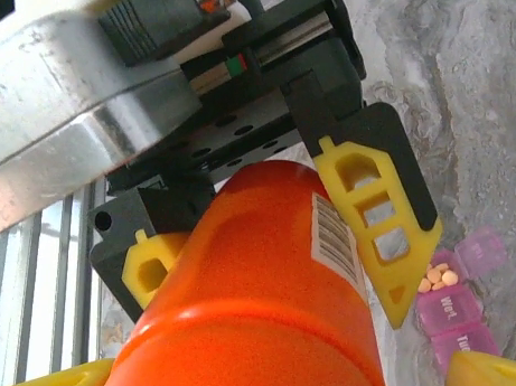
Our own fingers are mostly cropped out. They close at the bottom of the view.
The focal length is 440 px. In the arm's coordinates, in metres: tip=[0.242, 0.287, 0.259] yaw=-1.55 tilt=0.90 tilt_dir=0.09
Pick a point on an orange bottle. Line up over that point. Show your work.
Orange bottle: at (250, 321)
Spot straight below the gripper: (289, 376)
Error right in the picture: about -0.003 m
Error up in the picture: about 0.005 m
Picture right, in the arm's axes = (cos(yaw), sin(yaw)) = (cos(-1.55), sin(-1.55)) = (0.021, -1.000)
Picture up, in the arm's axes = (-sin(yaw), cos(yaw)) = (1.000, 0.021)
Move = error right * picture right + error up * picture up = -0.003 * (0.021, -1.000) + 0.005 * (1.000, 0.021) = (0.005, 0.003) m
New position = tip + move = (0.242, 0.287) + (0.005, 0.003) = (0.247, 0.290) m
Length of the move = sqrt(0.005^2 + 0.003^2) = 0.006 m
Already lined up (within 0.02 m)? 0.006 < 0.02, so yes
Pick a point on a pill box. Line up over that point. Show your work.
Pill box: at (460, 298)
Spot straight below the gripper: (289, 376)
Error right in the picture: about 0.104 m
Error up in the picture: about 0.071 m
Picture right, in the arm's axes = (cos(yaw), sin(yaw)) = (cos(-1.55), sin(-1.55)) = (0.021, -1.000)
Picture up, in the arm's axes = (-sin(yaw), cos(yaw)) = (1.000, 0.021)
Move = error right * picture right + error up * picture up = 0.104 * (0.021, -1.000) + 0.071 * (1.000, 0.021) = (0.073, -0.103) m
New position = tip + move = (0.242, 0.287) + (0.073, -0.103) = (0.315, 0.184) m
Length of the move = sqrt(0.073^2 + (-0.103)^2) = 0.126 m
Already lined up (within 0.02 m)? 0.126 >= 0.02, so no
